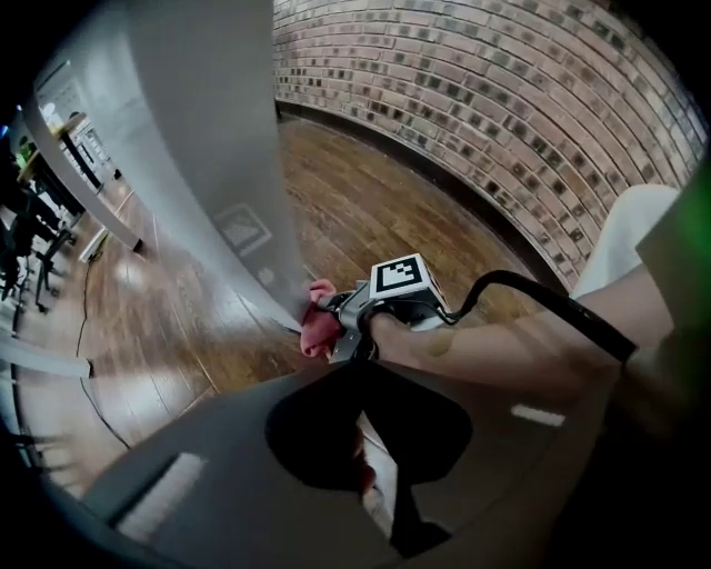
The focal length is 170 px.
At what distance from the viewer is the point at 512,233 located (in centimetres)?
53.2

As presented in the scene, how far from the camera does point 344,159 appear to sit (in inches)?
25.17

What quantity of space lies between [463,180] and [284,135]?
0.916m

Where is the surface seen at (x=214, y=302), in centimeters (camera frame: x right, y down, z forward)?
(-34.0, 5.8, 32.7)

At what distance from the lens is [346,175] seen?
0.587m

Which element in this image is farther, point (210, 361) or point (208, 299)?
point (208, 299)

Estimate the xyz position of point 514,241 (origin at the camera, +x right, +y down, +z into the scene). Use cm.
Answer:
(64.4, -15.2, 54.1)

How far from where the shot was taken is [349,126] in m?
0.713

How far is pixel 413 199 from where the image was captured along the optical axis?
22.93 inches

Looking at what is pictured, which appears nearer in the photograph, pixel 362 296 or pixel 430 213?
pixel 362 296

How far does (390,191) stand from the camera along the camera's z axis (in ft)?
1.902

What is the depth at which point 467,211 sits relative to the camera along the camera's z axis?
0.615 metres

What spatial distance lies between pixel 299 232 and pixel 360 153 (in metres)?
0.541

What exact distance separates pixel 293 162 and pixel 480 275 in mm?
815

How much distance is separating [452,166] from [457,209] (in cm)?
17.8

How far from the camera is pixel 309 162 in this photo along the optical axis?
598 mm

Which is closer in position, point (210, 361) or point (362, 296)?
point (362, 296)

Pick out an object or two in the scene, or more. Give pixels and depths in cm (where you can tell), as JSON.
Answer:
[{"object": "cloth", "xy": [316, 330], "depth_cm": 22.4}, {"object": "leg", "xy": [221, 167]}]
